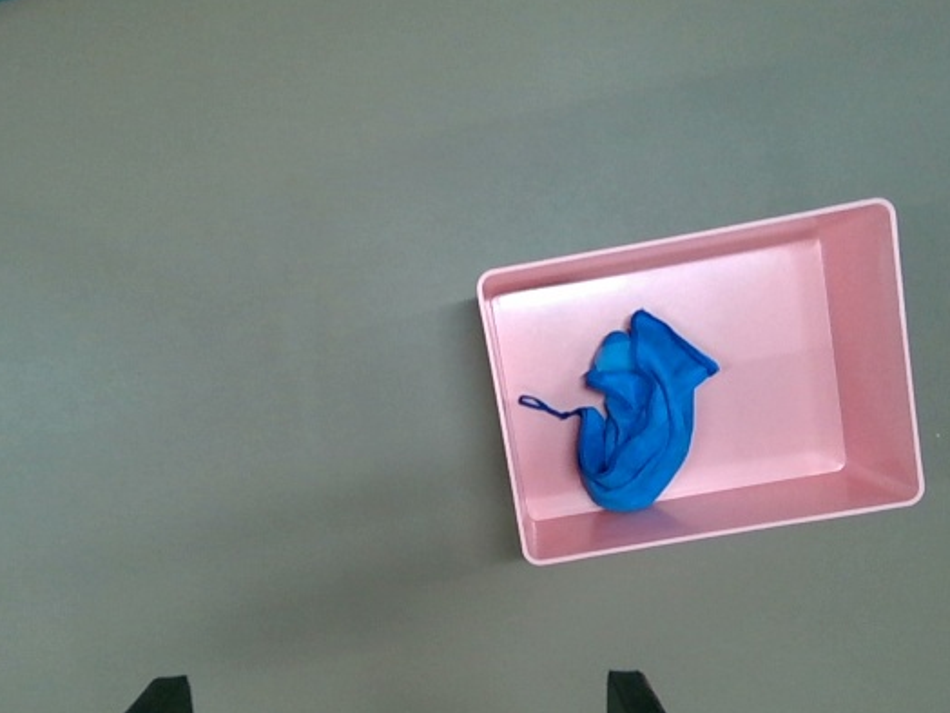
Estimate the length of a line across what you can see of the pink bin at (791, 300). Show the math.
True span ≈ 33.5 cm
Opposite edges: (502, 421), (907, 349)
Apparent span = sqrt((907 - 502)^2 + (421 - 349)^2) = 411 px
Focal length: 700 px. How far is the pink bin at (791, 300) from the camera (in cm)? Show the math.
Depth = focal length * true span / apparent span = 700 * 33.5 / 411 = 57.1 cm
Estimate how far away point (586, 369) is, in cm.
65.4
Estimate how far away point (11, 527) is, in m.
0.713
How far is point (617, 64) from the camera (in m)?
0.616
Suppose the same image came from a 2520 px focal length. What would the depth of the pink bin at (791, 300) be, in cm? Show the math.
Depth = focal length * true span / apparent span = 2520 * 33.5 / 411 = 205.4 cm
